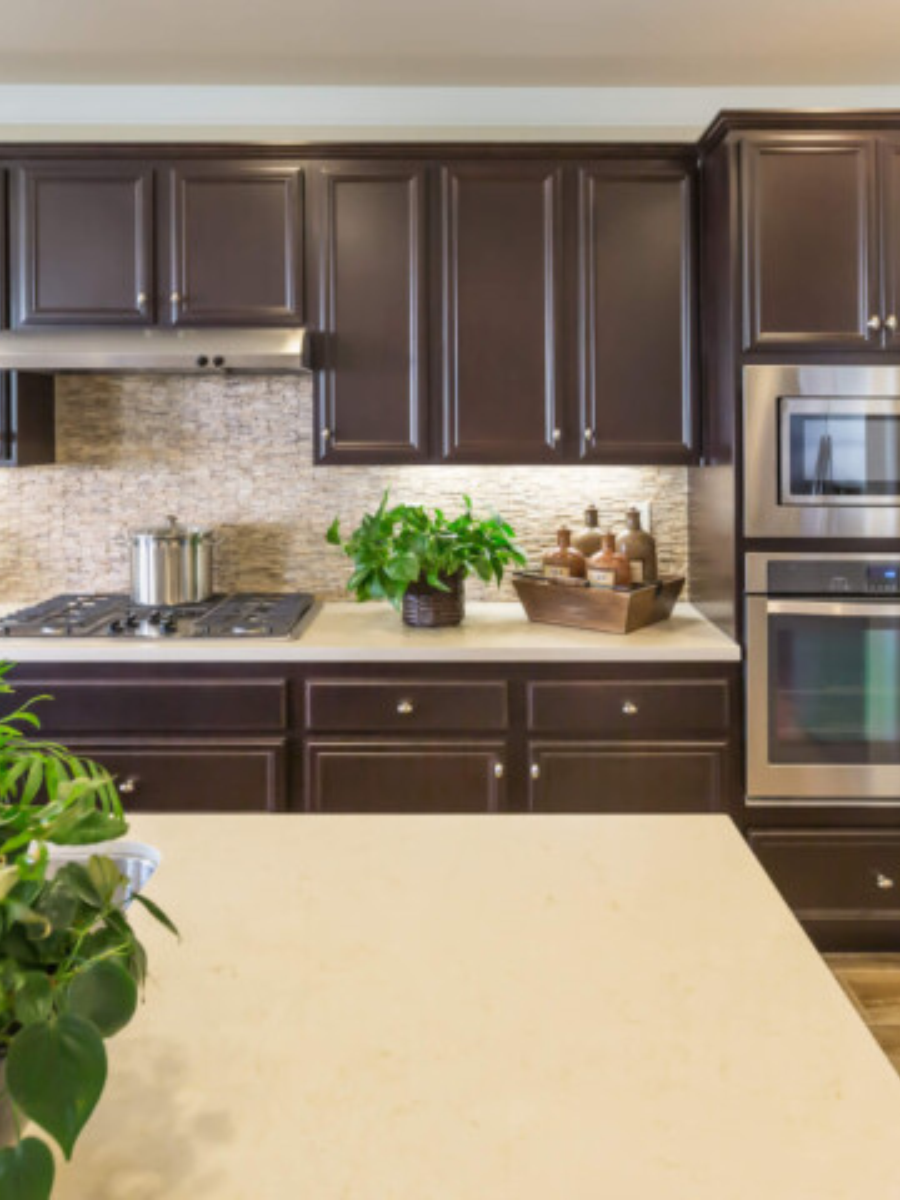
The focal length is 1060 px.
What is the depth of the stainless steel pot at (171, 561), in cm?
328.3
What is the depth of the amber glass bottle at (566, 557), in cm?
321.7
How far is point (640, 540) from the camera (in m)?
3.166
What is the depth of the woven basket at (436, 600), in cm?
316.4
